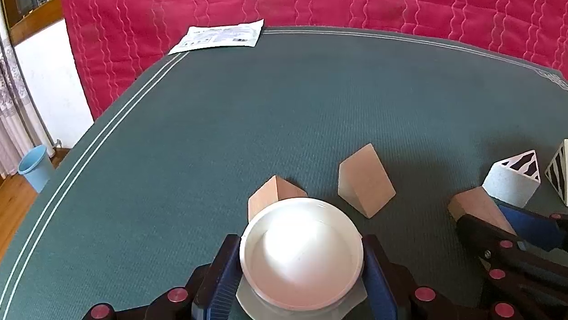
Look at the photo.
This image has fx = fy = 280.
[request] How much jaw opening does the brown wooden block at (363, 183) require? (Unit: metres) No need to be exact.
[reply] 0.03
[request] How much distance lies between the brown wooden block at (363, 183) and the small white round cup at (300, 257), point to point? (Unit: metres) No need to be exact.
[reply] 0.08
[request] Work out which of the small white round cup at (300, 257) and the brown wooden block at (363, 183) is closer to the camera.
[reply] small white round cup
